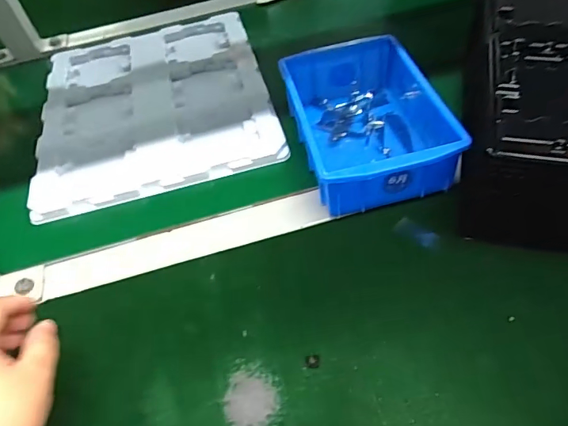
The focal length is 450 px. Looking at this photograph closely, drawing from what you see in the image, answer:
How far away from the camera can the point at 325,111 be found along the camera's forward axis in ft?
1.72

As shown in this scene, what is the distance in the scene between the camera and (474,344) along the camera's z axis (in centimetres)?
34.3

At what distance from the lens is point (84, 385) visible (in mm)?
350

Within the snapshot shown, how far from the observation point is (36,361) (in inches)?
11.28

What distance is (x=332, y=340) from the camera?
1.160 feet

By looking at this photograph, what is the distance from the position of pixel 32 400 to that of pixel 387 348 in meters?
0.24

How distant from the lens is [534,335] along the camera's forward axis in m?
0.33

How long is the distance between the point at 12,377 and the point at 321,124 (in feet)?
1.22

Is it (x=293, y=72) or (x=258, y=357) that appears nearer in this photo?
(x=258, y=357)

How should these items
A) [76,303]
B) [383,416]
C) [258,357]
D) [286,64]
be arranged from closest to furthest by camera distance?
[383,416]
[258,357]
[76,303]
[286,64]

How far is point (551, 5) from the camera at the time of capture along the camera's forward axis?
48.9cm

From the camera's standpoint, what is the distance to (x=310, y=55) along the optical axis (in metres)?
0.51

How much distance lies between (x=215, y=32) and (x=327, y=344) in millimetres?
499

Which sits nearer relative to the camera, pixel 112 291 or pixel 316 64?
pixel 112 291

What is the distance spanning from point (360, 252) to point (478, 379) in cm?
14.1

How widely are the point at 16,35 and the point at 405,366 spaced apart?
0.70 meters

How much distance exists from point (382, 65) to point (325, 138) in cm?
11.8

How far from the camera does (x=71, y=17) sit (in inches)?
35.13

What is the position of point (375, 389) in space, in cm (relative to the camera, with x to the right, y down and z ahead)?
(6.7, 12.8, 32.9)

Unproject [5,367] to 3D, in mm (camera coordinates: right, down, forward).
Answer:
(-168, 93, 273)

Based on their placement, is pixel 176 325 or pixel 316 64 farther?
pixel 316 64

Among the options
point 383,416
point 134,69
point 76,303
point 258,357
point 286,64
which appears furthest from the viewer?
point 134,69

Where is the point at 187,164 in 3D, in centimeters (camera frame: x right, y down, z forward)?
(-10.5, -5.3, 49.3)
